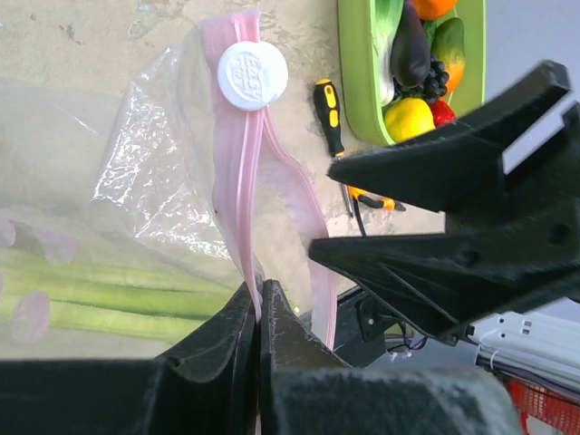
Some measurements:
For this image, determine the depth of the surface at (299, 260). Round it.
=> 21 in.
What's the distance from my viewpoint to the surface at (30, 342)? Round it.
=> 13 in.
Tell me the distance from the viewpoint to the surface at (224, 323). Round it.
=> 4 in.
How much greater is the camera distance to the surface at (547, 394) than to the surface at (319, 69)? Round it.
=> 11 in.
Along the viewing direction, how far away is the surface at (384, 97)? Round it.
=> 21 in.
